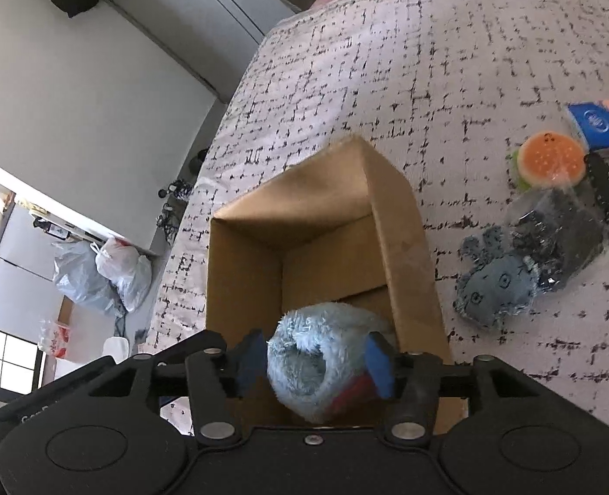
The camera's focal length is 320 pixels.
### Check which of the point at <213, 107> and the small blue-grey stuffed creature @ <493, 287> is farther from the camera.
the point at <213, 107>

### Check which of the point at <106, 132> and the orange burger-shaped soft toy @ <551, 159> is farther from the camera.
the point at <106, 132>

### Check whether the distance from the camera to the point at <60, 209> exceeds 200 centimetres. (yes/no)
no

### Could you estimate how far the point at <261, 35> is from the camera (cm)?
118.5 centimetres

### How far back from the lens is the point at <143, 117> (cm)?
128.3 centimetres

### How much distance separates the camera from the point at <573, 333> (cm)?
15.4 centimetres

